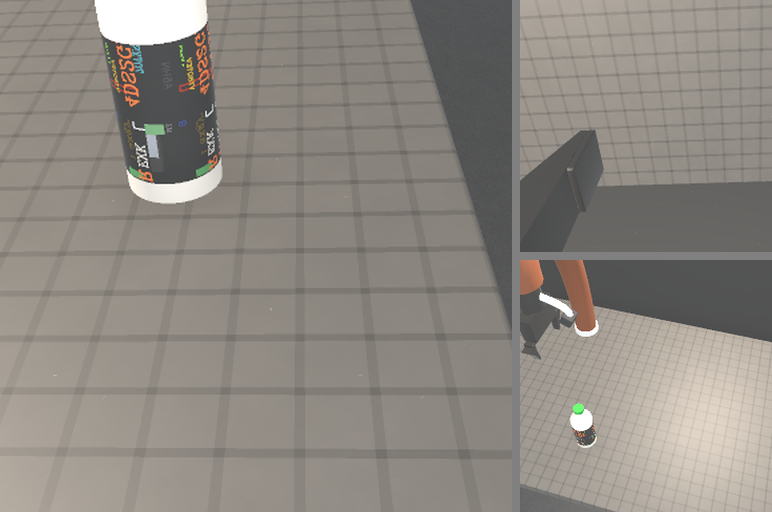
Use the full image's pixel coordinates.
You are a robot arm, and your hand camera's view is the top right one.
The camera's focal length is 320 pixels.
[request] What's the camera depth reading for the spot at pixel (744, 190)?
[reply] 724 mm
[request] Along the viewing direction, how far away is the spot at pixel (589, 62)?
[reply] 578 mm
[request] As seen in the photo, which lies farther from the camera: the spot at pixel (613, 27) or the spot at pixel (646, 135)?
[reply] the spot at pixel (646, 135)
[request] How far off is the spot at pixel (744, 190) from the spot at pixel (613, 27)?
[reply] 459 mm
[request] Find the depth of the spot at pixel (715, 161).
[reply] 638 mm
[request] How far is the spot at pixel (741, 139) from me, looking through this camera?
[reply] 599 mm
